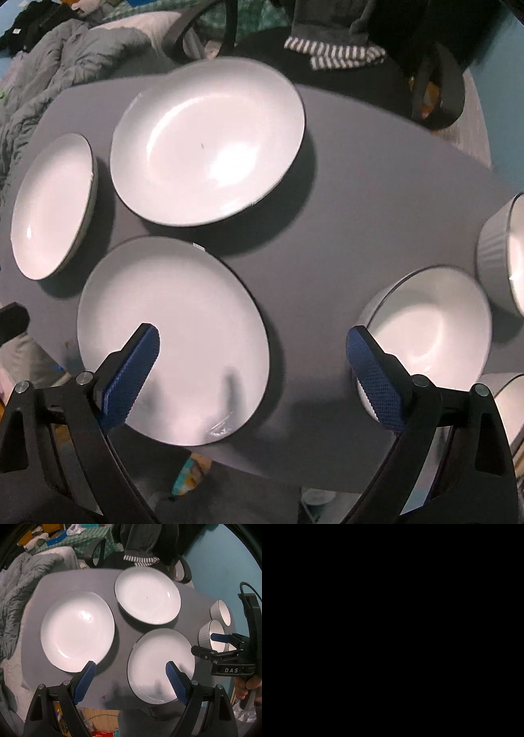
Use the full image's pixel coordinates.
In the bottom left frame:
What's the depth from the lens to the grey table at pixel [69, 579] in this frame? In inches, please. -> About 8.5 inches.
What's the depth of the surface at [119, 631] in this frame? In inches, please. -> About 8.5 inches.
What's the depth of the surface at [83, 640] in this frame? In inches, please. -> About 7.7 inches.
